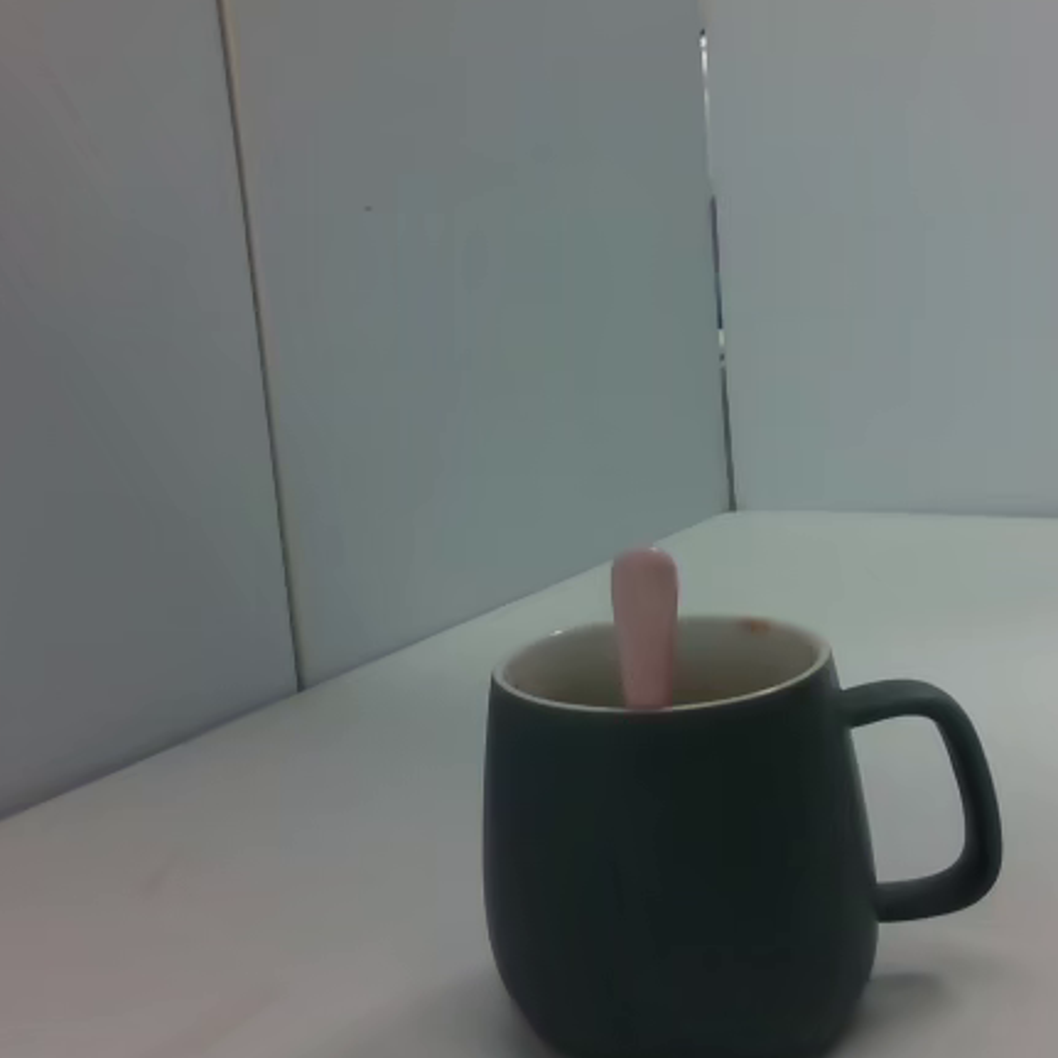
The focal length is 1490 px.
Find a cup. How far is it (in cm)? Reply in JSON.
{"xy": [688, 875], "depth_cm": 31.8}
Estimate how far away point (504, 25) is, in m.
0.732
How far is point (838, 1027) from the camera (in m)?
0.339
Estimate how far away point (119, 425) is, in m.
0.563
